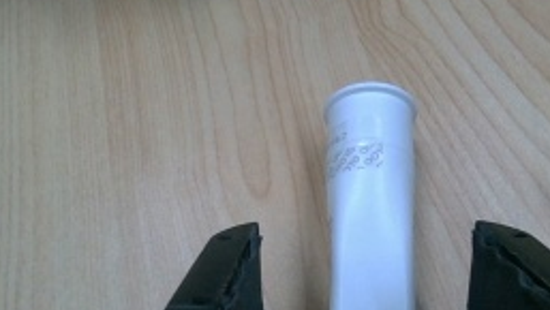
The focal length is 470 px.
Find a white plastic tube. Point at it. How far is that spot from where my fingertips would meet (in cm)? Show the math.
Where the fingertips would meet: pixel (363, 251), depth ≈ 11.2 cm
White plastic tube: pixel (367, 279), depth ≈ 10.6 cm
Ahead = object depth - fingertip depth = 10.6 - 11.2 = -0.6 cm
Right of the fingertips ≈ 0.0 cm
Down from the fingertips ≈ 0.6 cm
Distance = √(ahead² + right² + down²) = √((-0.6)² + 0.0² + 0.6²) = 0.8 cm
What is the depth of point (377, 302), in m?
0.104
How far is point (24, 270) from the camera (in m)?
0.131
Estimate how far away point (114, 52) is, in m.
0.165
